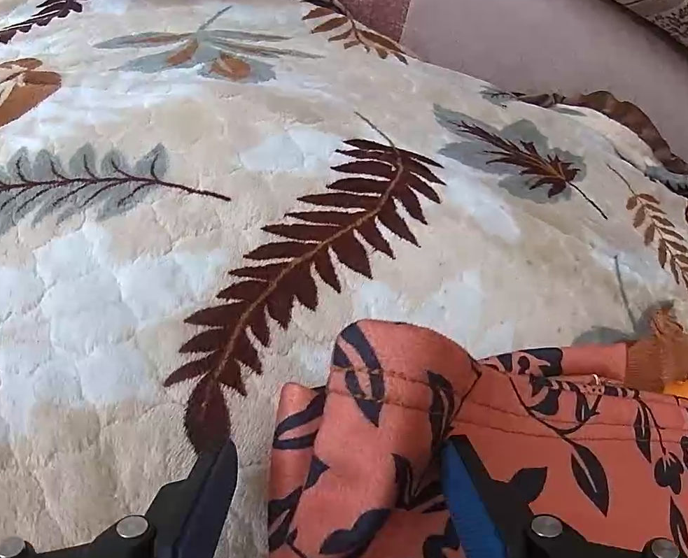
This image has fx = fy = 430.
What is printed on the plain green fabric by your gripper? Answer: It's orange-pink with dark leaves, not plain green.
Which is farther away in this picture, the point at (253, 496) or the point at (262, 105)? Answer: The point at (262, 105).
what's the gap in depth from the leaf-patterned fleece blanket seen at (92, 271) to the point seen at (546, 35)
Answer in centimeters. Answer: 24.9cm.
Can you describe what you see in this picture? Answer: My gripper's jaws are at a folded piece of patterned fabric lying on a pale, quilted-looking cover decorated with leaves.
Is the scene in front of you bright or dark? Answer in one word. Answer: Bright
